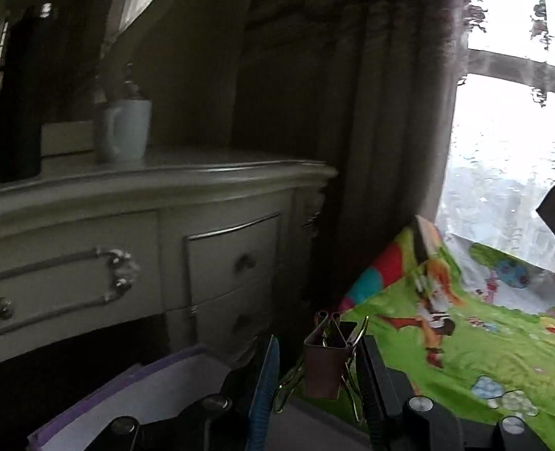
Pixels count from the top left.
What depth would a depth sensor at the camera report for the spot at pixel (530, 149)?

Around 57.8 centimetres.

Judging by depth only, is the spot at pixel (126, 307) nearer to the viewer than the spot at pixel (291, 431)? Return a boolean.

False

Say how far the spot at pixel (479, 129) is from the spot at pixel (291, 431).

Around 78.9 centimetres.

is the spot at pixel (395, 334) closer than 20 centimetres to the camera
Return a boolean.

False

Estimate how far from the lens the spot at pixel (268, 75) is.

Around 77.0 centimetres.

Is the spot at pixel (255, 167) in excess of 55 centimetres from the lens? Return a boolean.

False

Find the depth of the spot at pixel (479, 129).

Around 66.6 centimetres.

